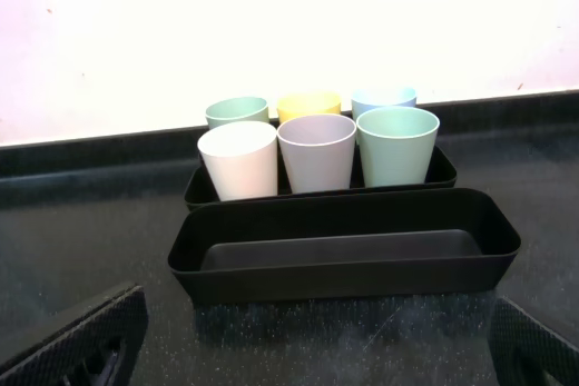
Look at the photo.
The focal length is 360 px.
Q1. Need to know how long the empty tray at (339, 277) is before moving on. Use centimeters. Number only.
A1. 27

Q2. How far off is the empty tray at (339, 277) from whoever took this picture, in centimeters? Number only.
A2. 27

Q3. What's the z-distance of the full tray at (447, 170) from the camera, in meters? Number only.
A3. 0.35

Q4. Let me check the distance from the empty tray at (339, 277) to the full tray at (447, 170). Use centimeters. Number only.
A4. 17

